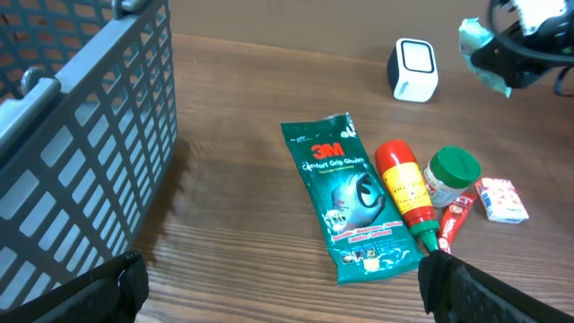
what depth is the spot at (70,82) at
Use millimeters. 179
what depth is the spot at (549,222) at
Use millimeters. 490
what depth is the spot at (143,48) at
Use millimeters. 270
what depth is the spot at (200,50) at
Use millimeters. 667
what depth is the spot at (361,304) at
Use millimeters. 367
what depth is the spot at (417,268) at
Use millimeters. 405
